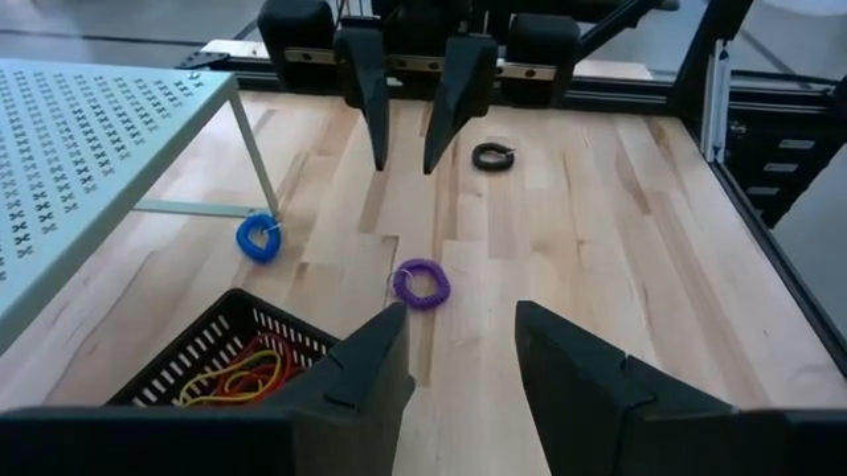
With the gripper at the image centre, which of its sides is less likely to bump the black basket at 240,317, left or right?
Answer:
right
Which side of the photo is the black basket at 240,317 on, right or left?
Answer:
left
